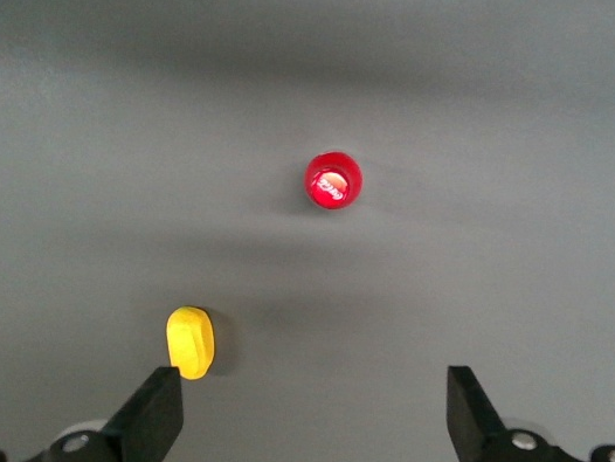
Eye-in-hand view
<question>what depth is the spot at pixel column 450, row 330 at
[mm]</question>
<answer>522 millimetres</answer>
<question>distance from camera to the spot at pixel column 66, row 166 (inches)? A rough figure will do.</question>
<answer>21 inches</answer>
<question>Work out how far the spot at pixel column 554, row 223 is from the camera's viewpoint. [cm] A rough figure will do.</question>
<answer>49 centimetres</answer>
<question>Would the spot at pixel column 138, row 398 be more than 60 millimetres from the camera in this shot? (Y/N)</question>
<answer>Y</answer>
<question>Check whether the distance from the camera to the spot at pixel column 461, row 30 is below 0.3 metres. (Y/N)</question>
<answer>N</answer>
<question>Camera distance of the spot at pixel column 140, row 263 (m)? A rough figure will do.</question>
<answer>0.54 metres</answer>
